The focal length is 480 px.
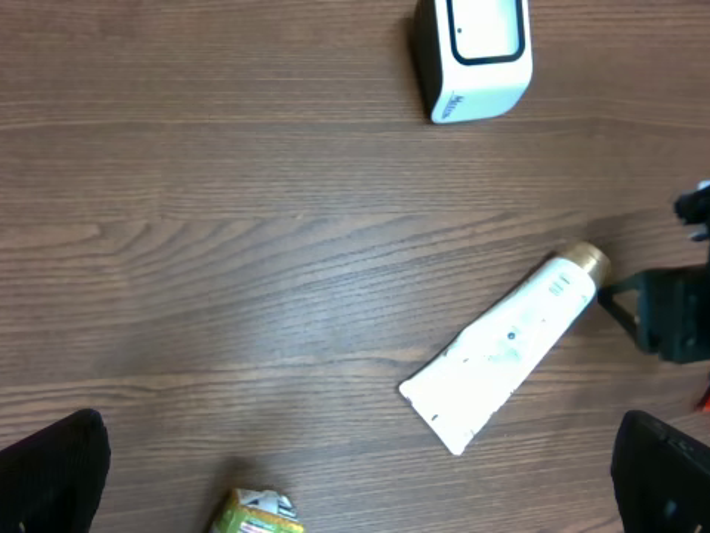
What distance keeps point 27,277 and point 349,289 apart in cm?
25.3

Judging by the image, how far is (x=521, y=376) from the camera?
0.419 meters

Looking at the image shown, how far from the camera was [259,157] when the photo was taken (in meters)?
0.422

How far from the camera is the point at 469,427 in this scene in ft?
1.336

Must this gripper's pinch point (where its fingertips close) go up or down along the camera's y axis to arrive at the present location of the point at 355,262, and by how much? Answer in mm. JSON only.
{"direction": "up", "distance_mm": 37}

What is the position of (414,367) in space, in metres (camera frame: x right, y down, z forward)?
(0.051, 0.087, 0.414)

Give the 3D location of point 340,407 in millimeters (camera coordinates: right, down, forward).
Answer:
(-12, 116, 395)

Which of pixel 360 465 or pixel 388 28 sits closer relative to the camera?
pixel 360 465

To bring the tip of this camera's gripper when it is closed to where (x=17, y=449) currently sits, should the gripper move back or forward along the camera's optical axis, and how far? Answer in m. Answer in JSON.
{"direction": "back", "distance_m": 0.020}

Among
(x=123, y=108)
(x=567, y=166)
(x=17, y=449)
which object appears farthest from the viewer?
(x=567, y=166)

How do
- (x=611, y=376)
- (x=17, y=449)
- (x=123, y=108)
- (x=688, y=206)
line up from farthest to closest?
(x=611, y=376)
(x=123, y=108)
(x=688, y=206)
(x=17, y=449)

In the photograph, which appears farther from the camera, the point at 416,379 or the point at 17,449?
the point at 416,379

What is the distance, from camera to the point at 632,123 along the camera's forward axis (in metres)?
0.513

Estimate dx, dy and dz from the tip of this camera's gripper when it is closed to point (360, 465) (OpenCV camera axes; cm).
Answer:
(0.5, 12.8, 29.4)

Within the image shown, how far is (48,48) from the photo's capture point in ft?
1.323

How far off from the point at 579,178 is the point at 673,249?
0.410ft

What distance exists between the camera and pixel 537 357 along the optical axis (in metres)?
0.423

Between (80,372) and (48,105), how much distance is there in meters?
0.221

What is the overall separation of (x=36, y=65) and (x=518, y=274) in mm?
459

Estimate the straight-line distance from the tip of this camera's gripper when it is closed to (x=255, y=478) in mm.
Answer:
316

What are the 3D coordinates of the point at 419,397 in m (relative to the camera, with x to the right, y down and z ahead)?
(0.054, 0.111, 0.406)

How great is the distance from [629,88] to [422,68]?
24.7cm

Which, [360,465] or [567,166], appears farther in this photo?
[567,166]

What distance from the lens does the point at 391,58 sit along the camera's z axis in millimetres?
467

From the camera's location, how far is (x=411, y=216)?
0.440 m

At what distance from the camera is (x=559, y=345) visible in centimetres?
44.6

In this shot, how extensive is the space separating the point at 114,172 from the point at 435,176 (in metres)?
0.280
